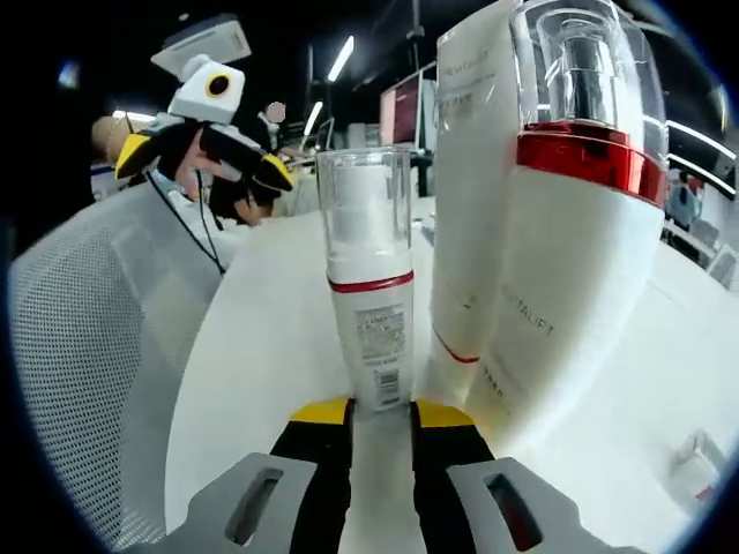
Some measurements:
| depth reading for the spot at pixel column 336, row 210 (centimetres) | 7 |
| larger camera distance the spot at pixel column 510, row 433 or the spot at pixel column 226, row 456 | spot at pixel column 226, row 456 |
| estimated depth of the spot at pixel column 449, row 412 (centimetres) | 9 |
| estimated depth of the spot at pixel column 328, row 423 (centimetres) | 8 |
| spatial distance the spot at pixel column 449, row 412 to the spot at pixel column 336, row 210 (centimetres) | 9 |
